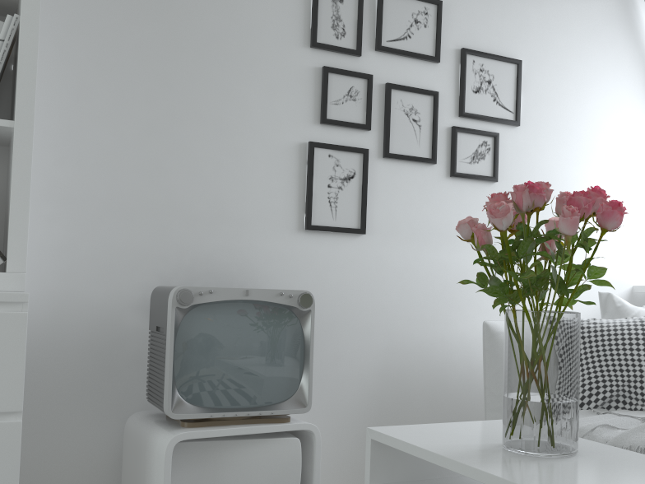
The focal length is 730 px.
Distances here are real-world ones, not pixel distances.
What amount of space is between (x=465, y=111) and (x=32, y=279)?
5.49 ft

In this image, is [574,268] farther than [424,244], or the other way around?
[424,244]

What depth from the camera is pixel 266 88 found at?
247cm

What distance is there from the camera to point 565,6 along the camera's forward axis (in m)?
3.08

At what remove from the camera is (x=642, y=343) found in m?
2.43

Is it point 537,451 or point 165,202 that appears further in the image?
point 165,202

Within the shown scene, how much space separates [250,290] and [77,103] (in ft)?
2.61

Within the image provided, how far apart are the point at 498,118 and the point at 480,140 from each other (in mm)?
122

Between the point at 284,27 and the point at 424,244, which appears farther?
the point at 424,244

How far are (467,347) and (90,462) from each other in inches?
55.7

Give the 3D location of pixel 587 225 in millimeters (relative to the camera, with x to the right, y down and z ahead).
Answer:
(1122, -68, 3082)

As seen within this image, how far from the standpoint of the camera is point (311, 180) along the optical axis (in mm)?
2512

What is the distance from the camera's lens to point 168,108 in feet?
7.63

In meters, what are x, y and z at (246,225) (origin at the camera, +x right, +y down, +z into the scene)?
(-0.25, -0.06, 2.42)

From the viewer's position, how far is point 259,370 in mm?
2012

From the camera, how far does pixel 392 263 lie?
2657 mm

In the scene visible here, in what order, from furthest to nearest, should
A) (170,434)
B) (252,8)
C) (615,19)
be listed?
1. (615,19)
2. (252,8)
3. (170,434)

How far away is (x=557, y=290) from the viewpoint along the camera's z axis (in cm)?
160

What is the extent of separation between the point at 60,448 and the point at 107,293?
47 centimetres

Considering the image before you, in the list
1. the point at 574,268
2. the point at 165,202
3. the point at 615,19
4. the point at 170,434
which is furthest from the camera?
the point at 615,19

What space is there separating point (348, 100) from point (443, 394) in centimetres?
114

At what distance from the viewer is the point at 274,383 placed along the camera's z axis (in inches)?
80.1

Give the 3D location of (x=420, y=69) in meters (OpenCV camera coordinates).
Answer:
(0.37, -0.65, 2.75)
